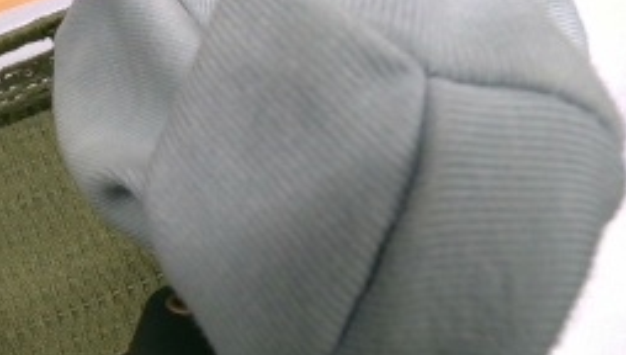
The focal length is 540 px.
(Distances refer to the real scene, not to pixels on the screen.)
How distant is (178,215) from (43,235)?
39.6 centimetres

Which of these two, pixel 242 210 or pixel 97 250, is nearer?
pixel 242 210

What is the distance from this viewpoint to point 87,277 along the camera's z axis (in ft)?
1.326

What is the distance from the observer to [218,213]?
2.56 inches

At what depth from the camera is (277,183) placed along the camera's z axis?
0.205ft

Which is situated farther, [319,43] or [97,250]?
[97,250]

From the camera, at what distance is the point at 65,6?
1.499ft

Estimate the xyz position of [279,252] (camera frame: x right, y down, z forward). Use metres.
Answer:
(-0.004, 0.009, 0.063)

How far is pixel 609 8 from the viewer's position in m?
0.529

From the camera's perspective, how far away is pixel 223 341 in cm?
6.7

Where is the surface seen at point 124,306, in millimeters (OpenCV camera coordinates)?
(-149, 102, 404)

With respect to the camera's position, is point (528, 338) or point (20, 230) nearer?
point (528, 338)

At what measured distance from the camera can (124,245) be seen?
41.2 centimetres

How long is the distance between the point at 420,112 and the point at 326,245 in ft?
0.058

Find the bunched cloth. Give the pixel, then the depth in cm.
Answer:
(351,176), 5.9 cm

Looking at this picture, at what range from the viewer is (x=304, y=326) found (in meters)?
0.063

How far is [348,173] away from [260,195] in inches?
0.43

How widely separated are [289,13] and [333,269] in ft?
0.096
